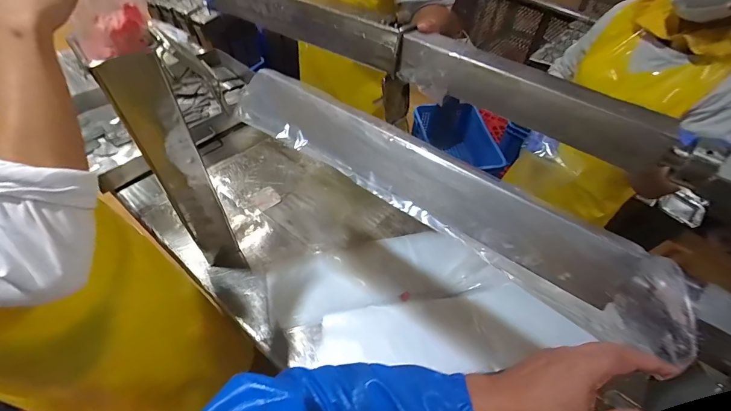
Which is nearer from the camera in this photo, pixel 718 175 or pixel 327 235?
pixel 718 175

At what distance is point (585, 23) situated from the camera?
171.4 cm

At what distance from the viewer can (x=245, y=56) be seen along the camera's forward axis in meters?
1.855

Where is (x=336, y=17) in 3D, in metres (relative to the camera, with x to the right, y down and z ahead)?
(-0.060, -0.396, 0.748)

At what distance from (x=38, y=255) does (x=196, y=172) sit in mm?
428

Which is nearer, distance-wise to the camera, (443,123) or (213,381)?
(213,381)

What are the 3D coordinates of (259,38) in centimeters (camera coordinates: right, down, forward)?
(-53.3, -83.8, 178.3)

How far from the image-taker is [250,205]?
1135mm

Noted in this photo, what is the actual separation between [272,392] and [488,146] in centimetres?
181.6

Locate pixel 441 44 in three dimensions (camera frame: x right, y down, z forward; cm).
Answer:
(15.3, -32.6, 72.0)

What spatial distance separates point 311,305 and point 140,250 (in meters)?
0.417

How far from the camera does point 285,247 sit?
3.423 feet

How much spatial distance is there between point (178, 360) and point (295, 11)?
91.9 cm

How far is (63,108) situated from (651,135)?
76.2cm

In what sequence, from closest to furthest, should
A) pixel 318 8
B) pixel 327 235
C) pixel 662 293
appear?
pixel 662 293
pixel 318 8
pixel 327 235

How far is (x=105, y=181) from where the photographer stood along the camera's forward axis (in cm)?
114.9

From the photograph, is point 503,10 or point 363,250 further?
point 503,10

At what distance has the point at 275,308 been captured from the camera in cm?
92.6

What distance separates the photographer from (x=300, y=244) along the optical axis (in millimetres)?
1045

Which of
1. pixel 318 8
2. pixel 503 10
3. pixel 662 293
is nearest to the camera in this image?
pixel 662 293

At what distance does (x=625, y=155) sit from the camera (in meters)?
0.571

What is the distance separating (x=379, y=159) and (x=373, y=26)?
357mm

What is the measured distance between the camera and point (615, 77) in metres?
0.829
